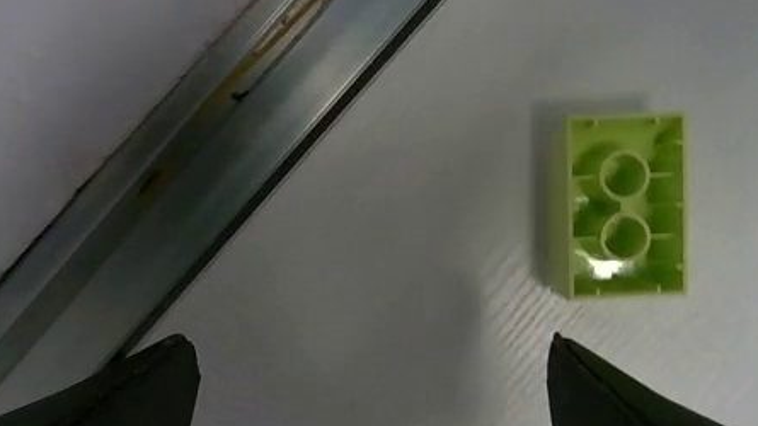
How far must the fingertips go to be at the lime green lego? Tell me briefly. I estimate 8.4 cm.
